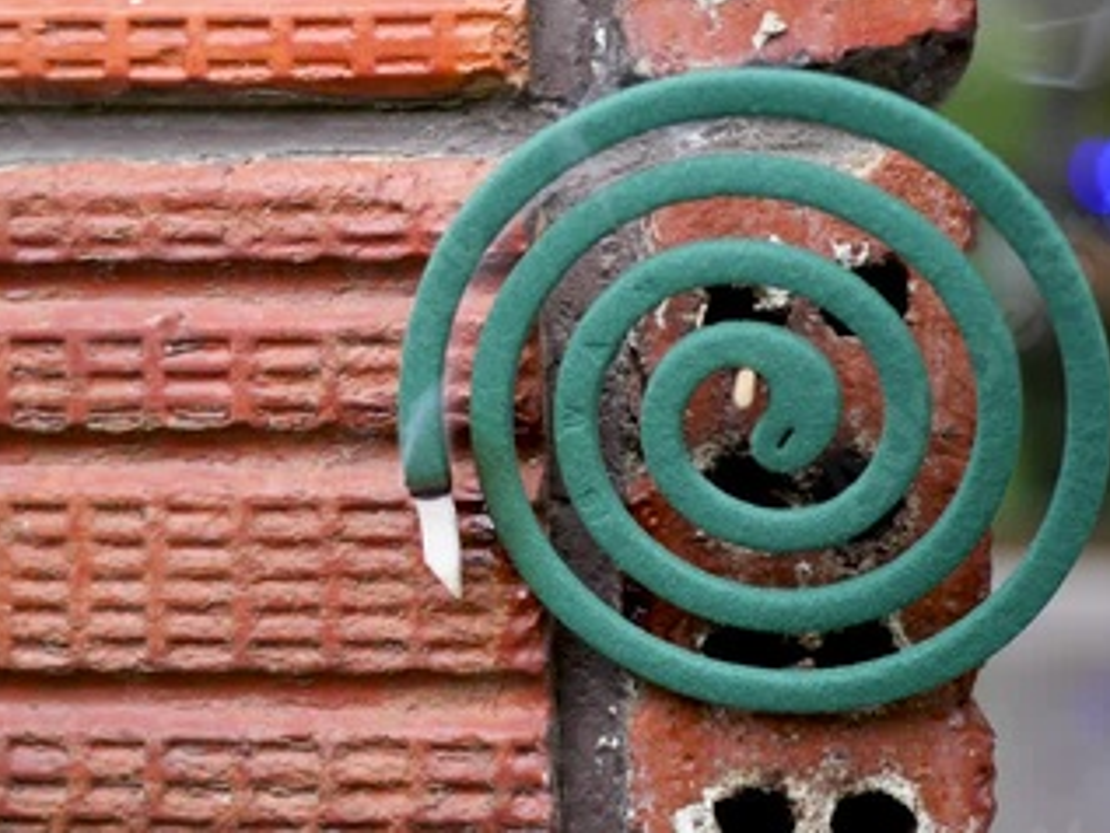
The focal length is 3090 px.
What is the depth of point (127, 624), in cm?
54.1
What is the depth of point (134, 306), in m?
0.541
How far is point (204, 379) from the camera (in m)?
0.537
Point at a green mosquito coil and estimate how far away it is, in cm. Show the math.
Position in the image: (786, 379)
Opposite edges: (435, 253), (1094, 519)
Size in pixels = sqrt((1094 - 435)**2 + (519 - 253)**2) = 711 px
True size ~ 11.7 cm
Distance from the camera = focal length * true size / size in pixels = 3090 * 11.7 / 711 = 50.8 cm
